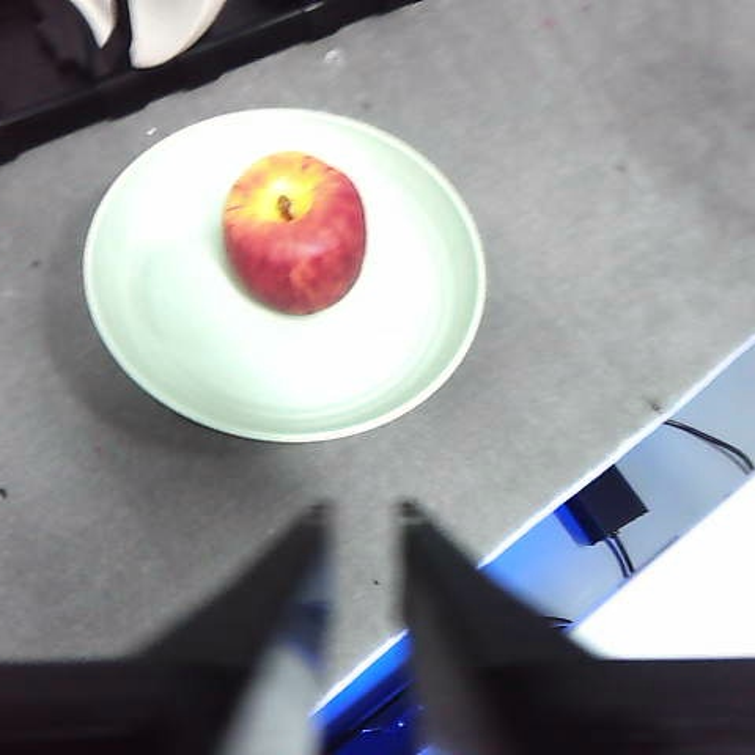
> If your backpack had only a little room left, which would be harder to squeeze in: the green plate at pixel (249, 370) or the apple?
the green plate
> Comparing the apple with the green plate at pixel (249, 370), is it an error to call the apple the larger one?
yes
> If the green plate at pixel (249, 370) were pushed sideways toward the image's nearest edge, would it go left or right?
left
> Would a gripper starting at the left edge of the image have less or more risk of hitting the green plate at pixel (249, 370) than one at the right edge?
more
